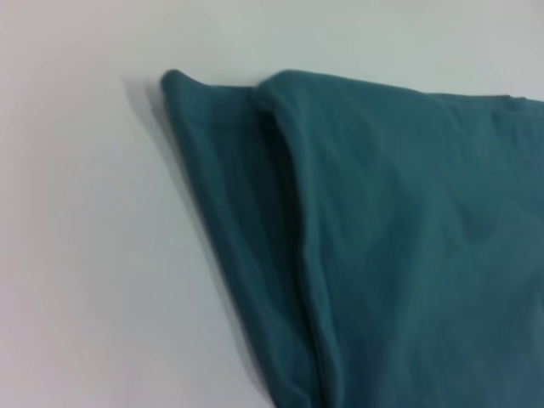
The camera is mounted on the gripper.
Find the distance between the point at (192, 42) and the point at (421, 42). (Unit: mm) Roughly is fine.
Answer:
232 mm
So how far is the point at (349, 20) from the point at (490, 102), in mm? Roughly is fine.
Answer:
140 mm
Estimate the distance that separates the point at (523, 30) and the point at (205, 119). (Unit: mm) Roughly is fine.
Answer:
512 mm
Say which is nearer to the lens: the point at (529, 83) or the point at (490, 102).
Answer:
the point at (490, 102)
